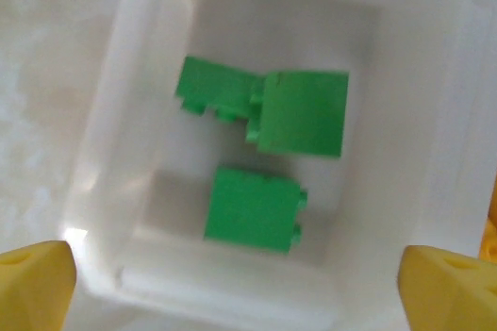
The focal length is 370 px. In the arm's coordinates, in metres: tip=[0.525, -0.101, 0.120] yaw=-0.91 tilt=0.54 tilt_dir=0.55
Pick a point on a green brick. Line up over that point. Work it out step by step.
Green brick: pixel (255, 206)
Going straight down, the gripper lands at: (225, 218)
Error right in the image ≈ 0.013 m
Error up in the image ≈ 0.005 m
Image right, in the arm's axes = (cos(yaw), sin(yaw)) = (cos(-0.91), sin(-0.91)) = (0.614, -0.790)
Image up, in the arm's axes = (-sin(yaw), cos(yaw)) = (0.790, 0.614)
Move = error right · image right + error up · image up = 0.013 · (0.614, -0.790) + 0.005 · (0.790, 0.614) = (0.012, -0.007) m
New position = tip + move = (0.525, -0.101) + (0.012, -0.007) = (0.537, -0.108) m
Distance to move = √(0.012² + (-0.007)²) = 0.014 m
Lined up before the move (within 0.02 m)? 0.014 < 0.02, so yes
